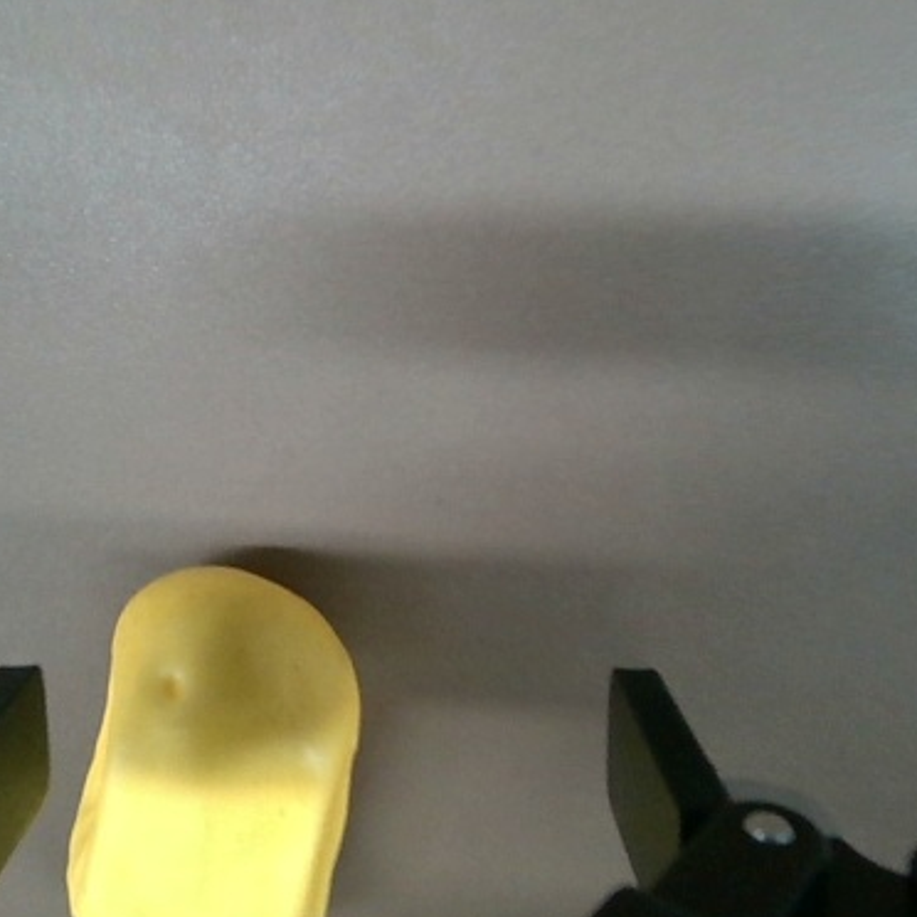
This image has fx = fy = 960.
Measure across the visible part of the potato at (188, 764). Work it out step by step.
True span ≈ 5.0 cm
Opposite edges: (95, 749), (350, 792)
Span in the image = √((350 - 95)² + (792 - 749)²) = 259 px
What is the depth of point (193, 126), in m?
0.200
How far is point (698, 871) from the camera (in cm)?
9.7
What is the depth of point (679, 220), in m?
0.195
